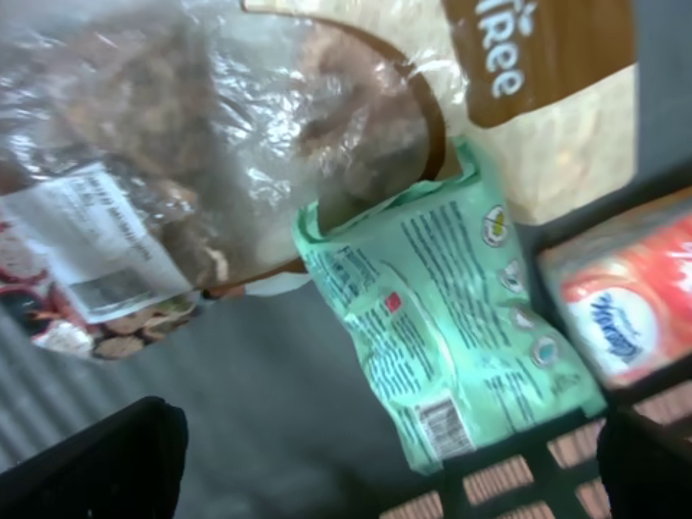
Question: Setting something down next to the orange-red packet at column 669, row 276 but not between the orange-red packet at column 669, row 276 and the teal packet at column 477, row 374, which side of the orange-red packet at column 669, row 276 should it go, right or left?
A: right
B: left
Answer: A

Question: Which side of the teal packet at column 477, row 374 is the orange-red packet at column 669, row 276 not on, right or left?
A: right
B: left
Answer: B

